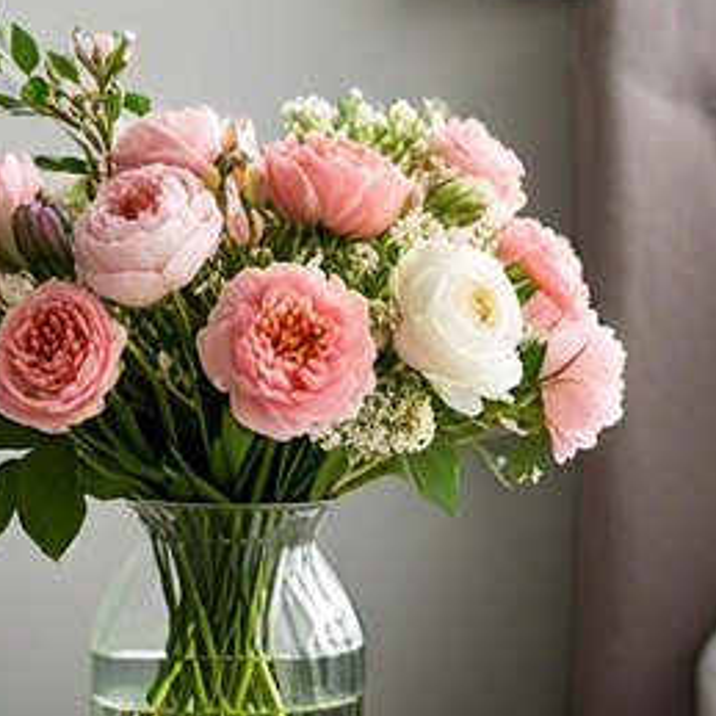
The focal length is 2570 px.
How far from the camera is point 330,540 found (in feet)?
7.02

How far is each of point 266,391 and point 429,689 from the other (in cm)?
89

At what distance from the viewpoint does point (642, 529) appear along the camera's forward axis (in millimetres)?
2012

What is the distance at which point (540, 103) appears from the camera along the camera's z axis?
2133mm

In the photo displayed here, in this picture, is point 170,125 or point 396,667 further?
point 396,667

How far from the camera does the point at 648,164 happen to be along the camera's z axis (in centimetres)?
201

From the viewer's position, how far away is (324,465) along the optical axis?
1.43 m

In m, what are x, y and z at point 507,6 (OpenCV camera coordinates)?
(0.12, -0.29, 2.13)

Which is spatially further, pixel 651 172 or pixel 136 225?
pixel 651 172

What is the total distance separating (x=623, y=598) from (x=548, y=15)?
49 cm

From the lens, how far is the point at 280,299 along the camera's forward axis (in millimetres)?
1323

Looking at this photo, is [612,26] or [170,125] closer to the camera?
[170,125]

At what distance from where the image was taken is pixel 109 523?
6.97ft

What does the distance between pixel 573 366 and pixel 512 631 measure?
30.2 inches

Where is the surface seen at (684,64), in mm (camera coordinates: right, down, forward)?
(255, -230, 2020)

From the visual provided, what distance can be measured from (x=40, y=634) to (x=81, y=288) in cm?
83

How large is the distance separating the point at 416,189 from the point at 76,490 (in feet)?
0.83

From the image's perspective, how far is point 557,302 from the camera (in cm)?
144

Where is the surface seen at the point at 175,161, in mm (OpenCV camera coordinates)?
(-99, -107, 1392)

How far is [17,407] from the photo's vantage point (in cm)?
133

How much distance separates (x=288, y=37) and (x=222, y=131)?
70cm
